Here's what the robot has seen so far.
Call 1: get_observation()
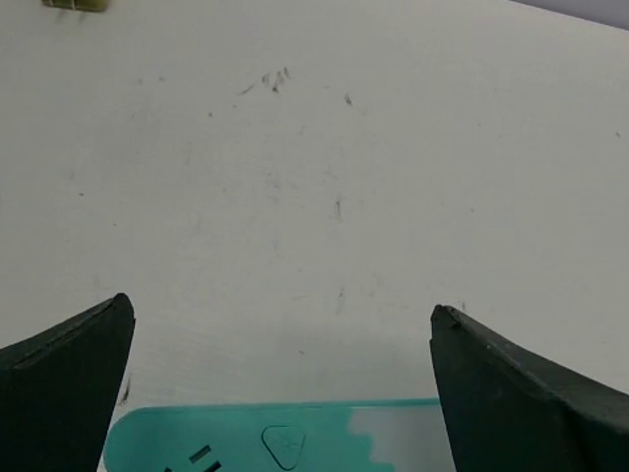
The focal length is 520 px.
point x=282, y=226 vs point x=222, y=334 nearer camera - Point x=222, y=334
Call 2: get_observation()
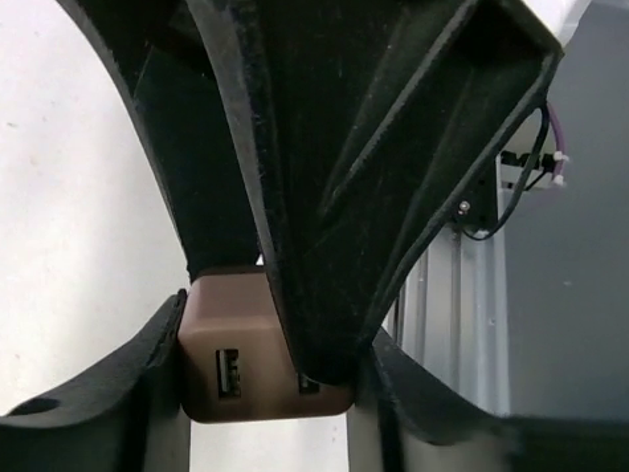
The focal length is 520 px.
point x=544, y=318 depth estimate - 44.6cm
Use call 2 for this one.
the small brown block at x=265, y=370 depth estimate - 11.5cm
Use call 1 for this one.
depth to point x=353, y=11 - 40.3cm
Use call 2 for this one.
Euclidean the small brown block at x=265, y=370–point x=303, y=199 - 4.3cm
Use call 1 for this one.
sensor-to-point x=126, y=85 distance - 31.4cm
